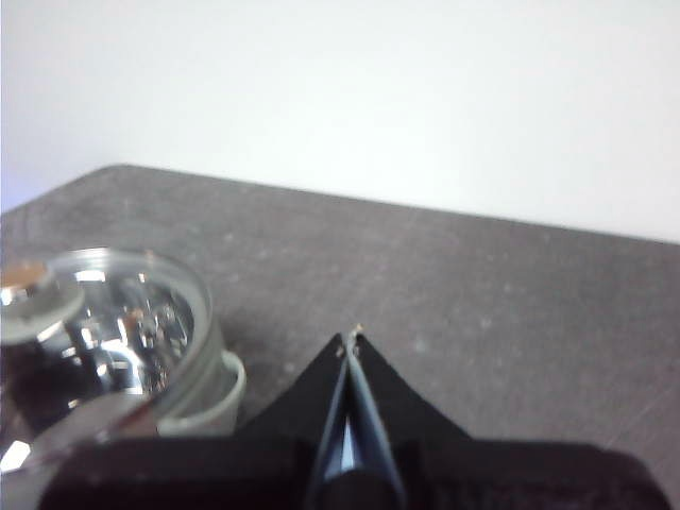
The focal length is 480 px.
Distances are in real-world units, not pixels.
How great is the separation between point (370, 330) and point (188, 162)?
23.70 inches

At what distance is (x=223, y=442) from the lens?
57 millimetres

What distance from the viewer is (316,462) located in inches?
3.00

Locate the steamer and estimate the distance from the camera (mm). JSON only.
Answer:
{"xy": [106, 329], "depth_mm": 460}

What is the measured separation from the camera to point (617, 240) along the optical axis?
2.322 ft

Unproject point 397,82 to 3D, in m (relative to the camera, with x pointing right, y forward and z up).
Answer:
(0.075, 0.733, 0.262)

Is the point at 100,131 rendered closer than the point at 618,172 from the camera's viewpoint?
No

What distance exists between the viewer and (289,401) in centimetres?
9.0

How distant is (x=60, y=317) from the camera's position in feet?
1.092

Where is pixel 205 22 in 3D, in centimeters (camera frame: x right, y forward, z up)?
(-23.7, 79.7, 38.2)

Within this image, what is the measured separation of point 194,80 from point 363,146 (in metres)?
0.332

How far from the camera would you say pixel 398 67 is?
722mm

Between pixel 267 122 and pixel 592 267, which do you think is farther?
pixel 267 122

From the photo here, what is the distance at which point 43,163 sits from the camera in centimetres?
109.7

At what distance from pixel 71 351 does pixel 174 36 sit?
60.0 cm

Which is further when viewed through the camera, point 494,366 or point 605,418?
point 494,366

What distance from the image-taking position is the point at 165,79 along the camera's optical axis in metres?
0.882

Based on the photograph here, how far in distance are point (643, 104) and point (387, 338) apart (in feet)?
1.501
